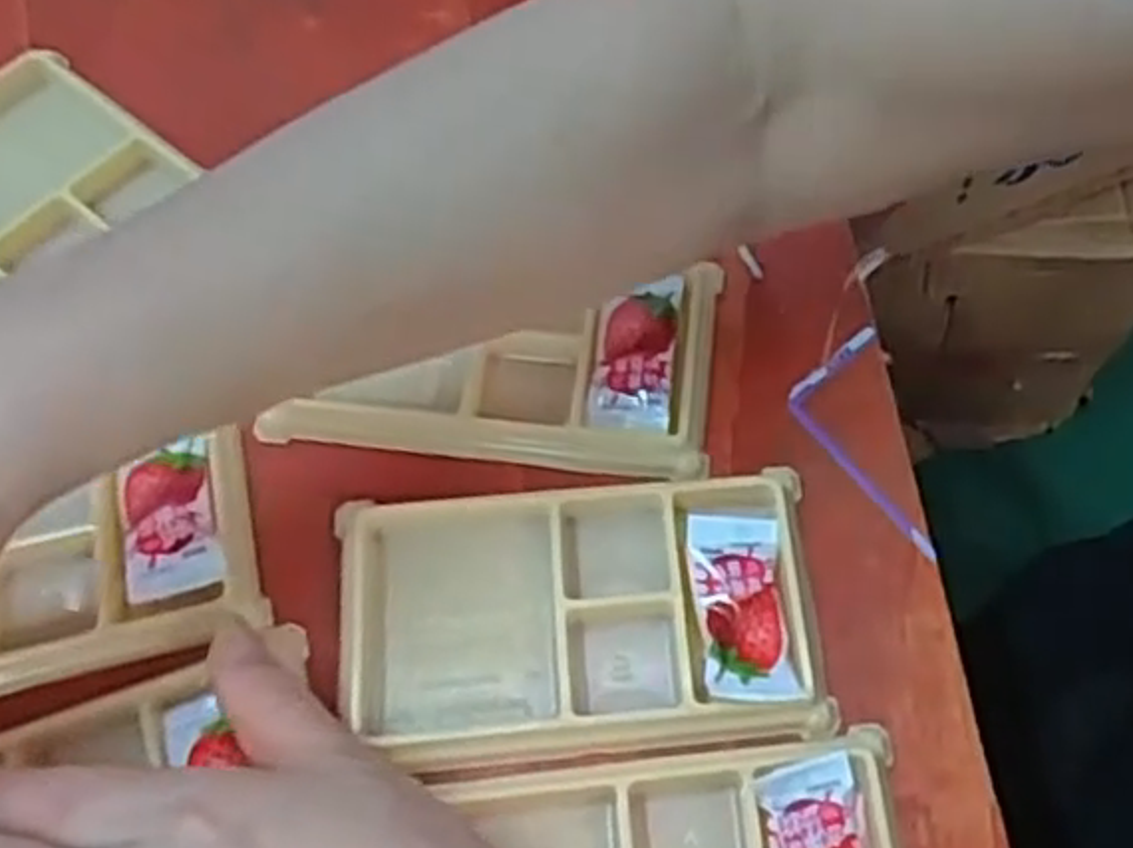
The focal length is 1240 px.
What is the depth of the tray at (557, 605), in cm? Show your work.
Edges: (341, 649), (812, 608)
True span ~ 13.7 cm
Apparent span = sqrt((812 - 341)**2 + (649 - 608)**2) = 473 px
Depth = focal length * true span / apparent span = 1240 * 13.7 / 473 = 35.9 cm
